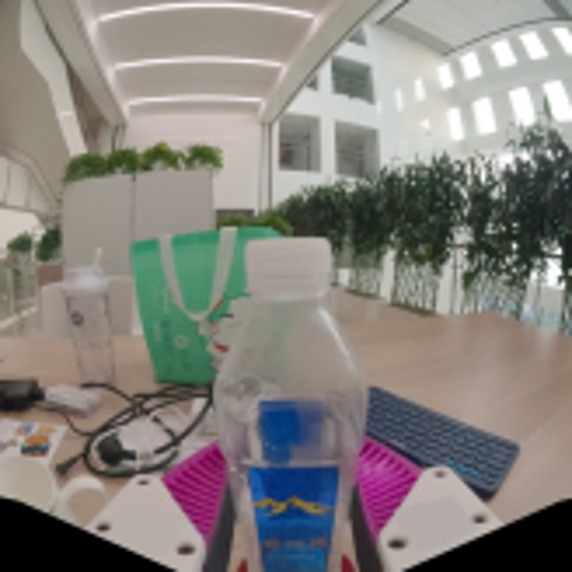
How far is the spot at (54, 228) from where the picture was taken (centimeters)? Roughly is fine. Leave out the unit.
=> 242
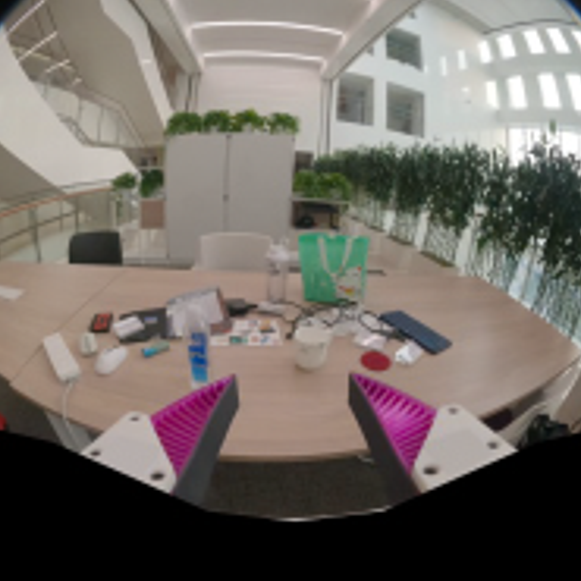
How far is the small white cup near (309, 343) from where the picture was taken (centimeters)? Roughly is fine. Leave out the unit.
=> 65
